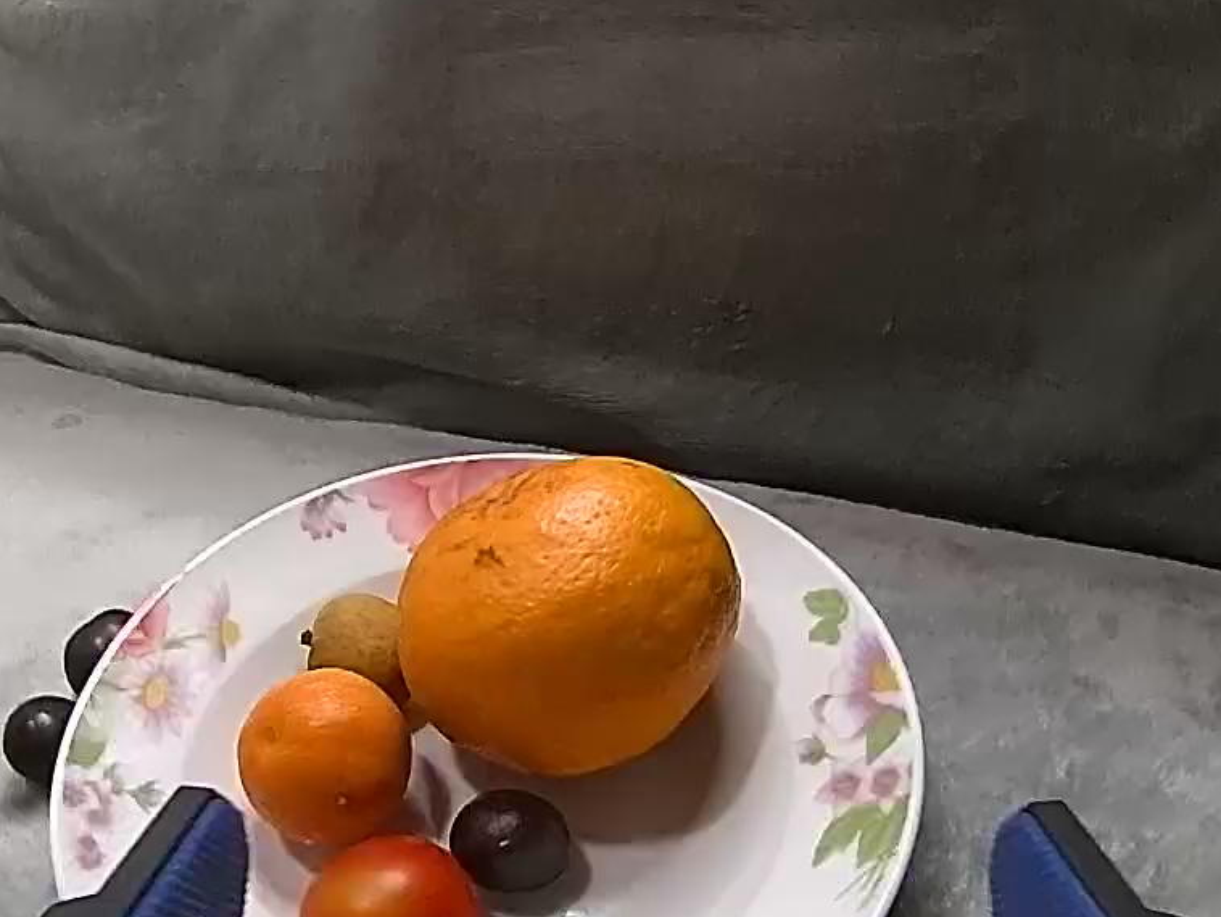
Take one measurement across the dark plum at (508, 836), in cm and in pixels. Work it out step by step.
Physical span: about 2.3 cm
Edges: (476, 795), (550, 889)
Apparent span = sqrt((550 - 476)^2 + (889 - 795)^2) = 120 px
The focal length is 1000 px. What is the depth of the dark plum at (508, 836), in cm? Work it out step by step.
Distance from the camera = focal length * physical span / apparent span = 1000 * 2.3 / 120 = 19.2 cm
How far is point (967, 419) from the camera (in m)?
0.273
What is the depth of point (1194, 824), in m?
0.192
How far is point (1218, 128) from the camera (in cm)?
19.8
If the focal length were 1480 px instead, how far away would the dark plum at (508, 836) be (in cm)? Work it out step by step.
Distance from the camera = focal length * physical span / apparent span = 1480 * 2.3 / 120 = 28.4 cm
